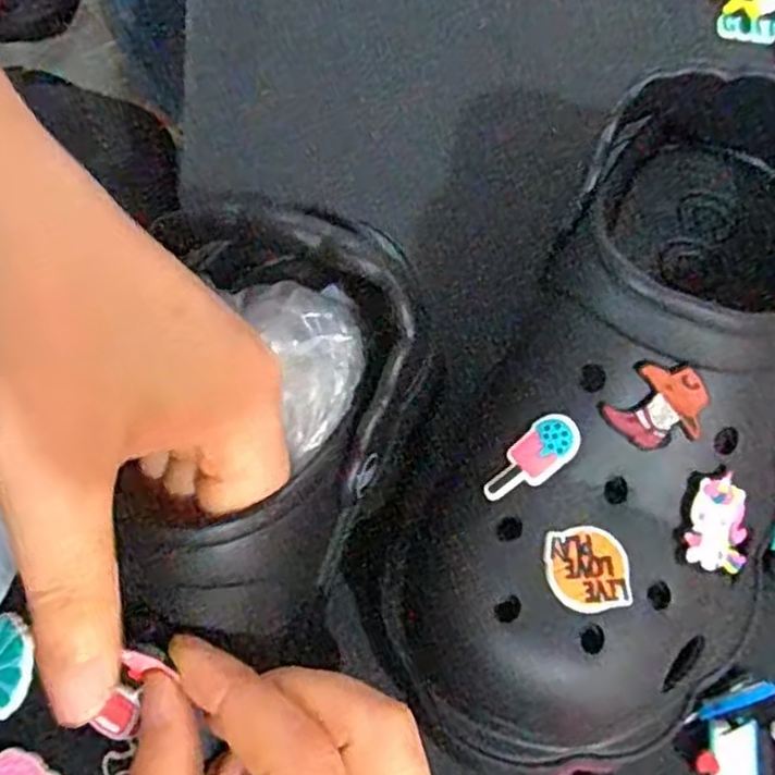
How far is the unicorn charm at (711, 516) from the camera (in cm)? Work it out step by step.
Edge pixels: (728, 471), (723, 572)
Real span ≈ 2.9 cm
Span in pixels = √((728 − 723)² + (572 − 471)²) = 101 px
Focal length ≈ 760 px
Distance from the camera = focal length × real span / span in pixels = 760 × 2.9 / 101 = 21.8 cm
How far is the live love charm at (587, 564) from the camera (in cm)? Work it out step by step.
Edge pixels: (544, 570), (630, 570)
Real span ≈ 2.4 cm
Span in pixels = 630 − 544 = 86 px
Distance from the camera = focal length × real span / span in pixels = 760 × 2.4 / 86 = 21.2 cm
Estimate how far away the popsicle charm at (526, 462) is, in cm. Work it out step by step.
Edge pixels: (488, 501), (571, 418)
Real span ≈ 3.4 cm
Span in pixels = √((571 − 488)² + (501 − 418)²) = 117 px
Distance from the camera = focal length × real span / span in pixels = 760 × 3.4 / 117 = 22.1 cm
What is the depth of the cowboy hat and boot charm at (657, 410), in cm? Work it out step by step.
Edge pixels: (600, 405), (708, 404)
Real span ≈ 3.1 cm
Span in pixels = √((708 − 600)² + (405 − 404)²) = 108 px
Distance from the camera = focal length × real span / span in pixels = 760 × 3.1 / 108 = 21.8 cm
